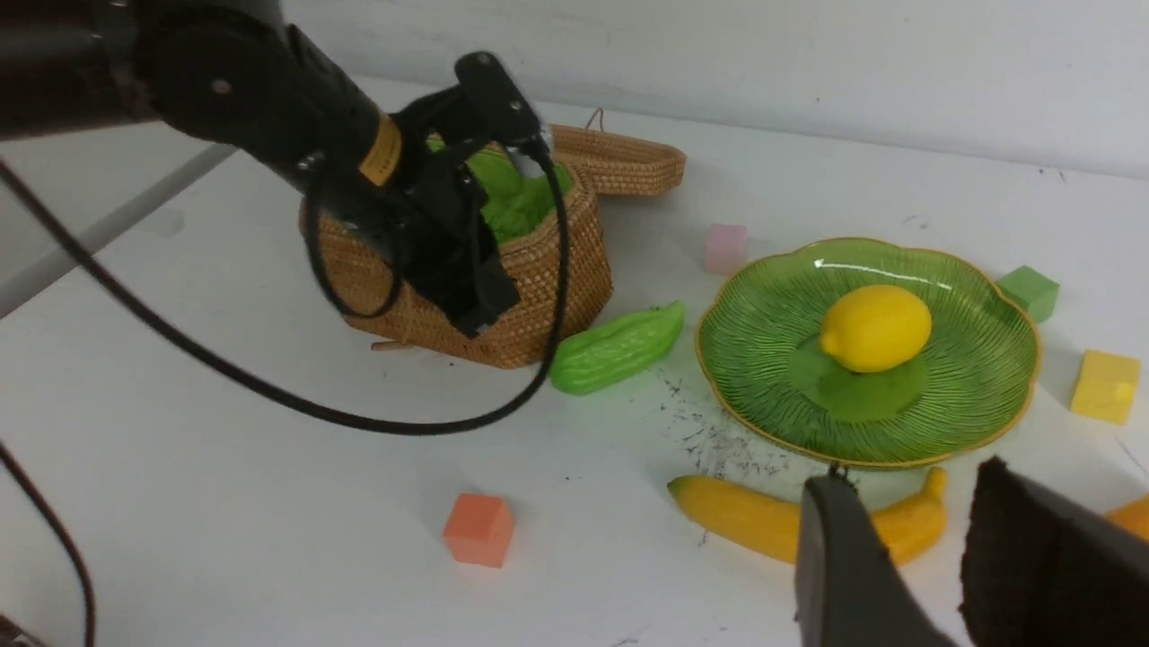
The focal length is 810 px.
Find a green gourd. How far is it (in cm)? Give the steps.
Position in the image: (604, 353)
Edges: (550, 376), (682, 324)
Span in pixels = √((682 - 550)² + (376 - 324)²) = 142 px
Actual span ≈ 12.0 cm
Distance from the camera = focal length · actual span / span in pixels = 810 · 12.0 / 142 = 68.5 cm
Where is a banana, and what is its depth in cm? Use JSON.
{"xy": [748, 518], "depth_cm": 54.2}
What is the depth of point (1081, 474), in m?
0.561
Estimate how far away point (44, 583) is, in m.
0.636
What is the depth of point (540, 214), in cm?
76.7
